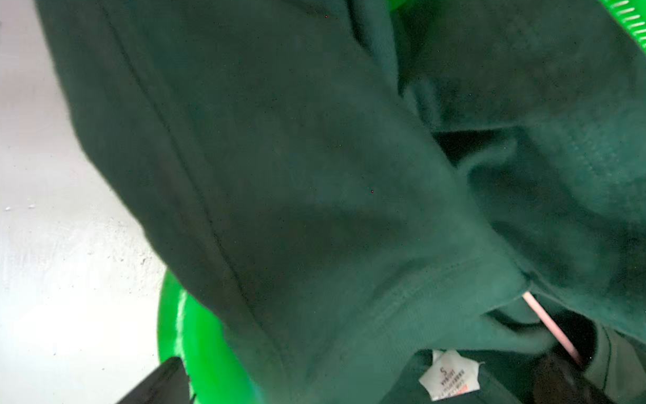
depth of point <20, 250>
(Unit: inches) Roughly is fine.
approximately 7 in
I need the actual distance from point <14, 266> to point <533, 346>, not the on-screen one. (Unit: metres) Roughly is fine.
approximately 0.25 m
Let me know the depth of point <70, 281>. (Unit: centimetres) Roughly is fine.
approximately 19 cm
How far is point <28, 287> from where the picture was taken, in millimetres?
approximately 188 mm
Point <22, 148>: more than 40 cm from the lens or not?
no
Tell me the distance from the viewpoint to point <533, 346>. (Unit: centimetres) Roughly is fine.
approximately 16 cm
